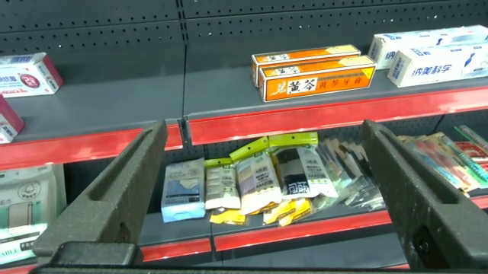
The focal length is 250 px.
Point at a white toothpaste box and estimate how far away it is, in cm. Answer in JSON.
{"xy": [431, 65], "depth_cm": 41.4}
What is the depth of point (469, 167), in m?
0.77
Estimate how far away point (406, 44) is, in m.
0.46
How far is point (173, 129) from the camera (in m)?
0.39
